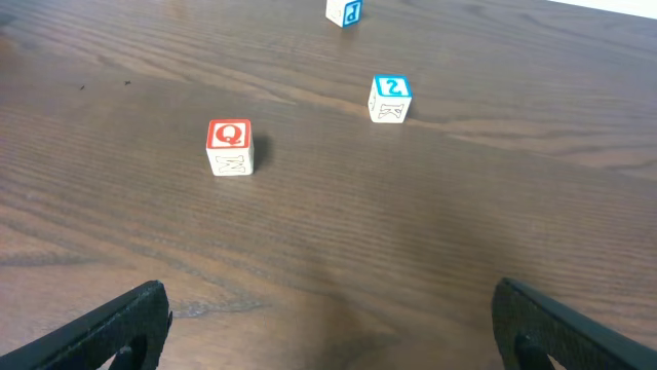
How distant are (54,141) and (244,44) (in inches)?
7.91

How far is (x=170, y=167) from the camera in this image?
0.844 feet

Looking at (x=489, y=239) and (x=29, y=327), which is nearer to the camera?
(x=29, y=327)

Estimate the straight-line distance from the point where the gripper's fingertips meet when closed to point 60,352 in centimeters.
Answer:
5.9

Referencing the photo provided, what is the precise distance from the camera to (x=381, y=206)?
25.1cm

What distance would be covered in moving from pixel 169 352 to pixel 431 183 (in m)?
0.21

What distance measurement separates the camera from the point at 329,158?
27.5cm

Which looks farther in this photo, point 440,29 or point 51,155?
point 440,29

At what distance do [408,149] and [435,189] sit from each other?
4.5 cm

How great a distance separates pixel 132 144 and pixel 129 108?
4.5cm

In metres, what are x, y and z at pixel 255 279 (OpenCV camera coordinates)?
(-0.045, 0.061, 0.211)

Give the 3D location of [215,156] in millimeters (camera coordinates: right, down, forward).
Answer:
(-79, -19, 237)

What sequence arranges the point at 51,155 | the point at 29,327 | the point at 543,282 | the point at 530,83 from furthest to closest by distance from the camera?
the point at 530,83 > the point at 51,155 > the point at 543,282 > the point at 29,327

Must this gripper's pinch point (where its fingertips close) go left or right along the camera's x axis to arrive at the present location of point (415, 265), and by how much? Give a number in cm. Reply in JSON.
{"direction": "right", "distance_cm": 6.1}

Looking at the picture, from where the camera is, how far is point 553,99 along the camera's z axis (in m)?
0.35

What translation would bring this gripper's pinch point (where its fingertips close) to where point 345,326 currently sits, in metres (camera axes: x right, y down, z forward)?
(0.012, 0.050, 0.104)

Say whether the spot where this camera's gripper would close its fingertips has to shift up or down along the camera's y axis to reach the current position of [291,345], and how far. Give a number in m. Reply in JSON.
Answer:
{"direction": "down", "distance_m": 0.058}

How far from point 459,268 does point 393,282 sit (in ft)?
0.16

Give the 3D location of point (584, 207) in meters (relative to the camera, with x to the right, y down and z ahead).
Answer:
(0.210, 0.019, 0.267)

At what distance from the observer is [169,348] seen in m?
0.18

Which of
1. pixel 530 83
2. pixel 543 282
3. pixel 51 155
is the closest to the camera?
pixel 543 282

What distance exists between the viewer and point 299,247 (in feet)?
0.74

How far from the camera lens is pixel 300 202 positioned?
0.25m

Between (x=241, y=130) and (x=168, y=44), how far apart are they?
186 mm

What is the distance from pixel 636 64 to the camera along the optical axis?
0.41 meters

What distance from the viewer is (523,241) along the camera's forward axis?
0.24m

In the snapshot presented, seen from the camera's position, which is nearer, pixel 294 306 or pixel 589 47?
pixel 294 306
